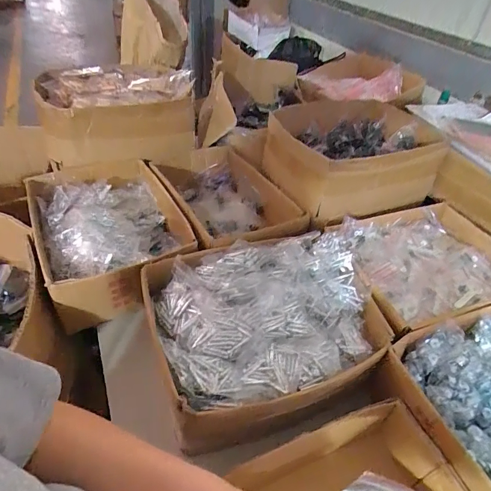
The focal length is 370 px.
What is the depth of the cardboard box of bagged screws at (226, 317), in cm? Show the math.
Opposite edges: (160, 369), (378, 308)
Physical size ≈ 35.1 cm
Size in pixels = √((378 − 160)² + (369 − 308)²) = 226 px
Depth = focal length × physical size / size in pixels = 370 × 35.1 / 226 = 57.5 cm
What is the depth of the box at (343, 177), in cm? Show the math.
Opposite edges: (261, 158), (444, 158)
Physical size ≈ 40.8 cm
Size in pixels = 444 − 261 = 183 px
Depth = focal length × physical size / size in pixels = 370 × 40.8 / 183 = 82.5 cm
